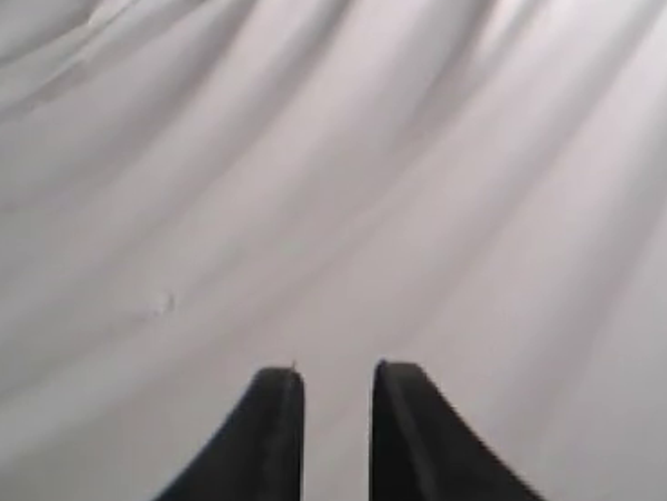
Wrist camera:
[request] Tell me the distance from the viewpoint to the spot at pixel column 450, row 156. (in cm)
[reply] 84.9 cm
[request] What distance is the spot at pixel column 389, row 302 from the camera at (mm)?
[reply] 835 mm
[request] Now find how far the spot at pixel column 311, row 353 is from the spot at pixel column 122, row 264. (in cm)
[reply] 20.4 cm
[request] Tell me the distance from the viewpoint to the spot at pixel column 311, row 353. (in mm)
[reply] 827 mm
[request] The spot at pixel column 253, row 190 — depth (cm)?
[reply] 86.0 cm
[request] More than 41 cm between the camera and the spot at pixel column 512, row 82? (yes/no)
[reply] yes
